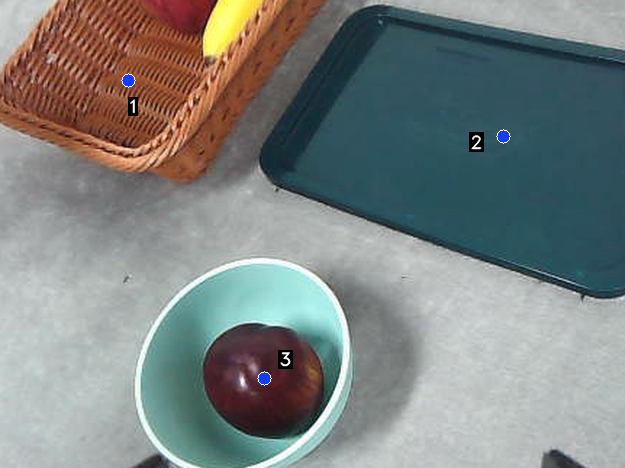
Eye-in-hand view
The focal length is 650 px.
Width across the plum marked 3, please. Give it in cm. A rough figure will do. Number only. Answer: 6
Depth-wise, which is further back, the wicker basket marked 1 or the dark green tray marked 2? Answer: wicker basket
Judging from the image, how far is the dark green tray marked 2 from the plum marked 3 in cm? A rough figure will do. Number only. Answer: 22
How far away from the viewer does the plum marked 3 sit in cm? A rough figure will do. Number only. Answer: 33
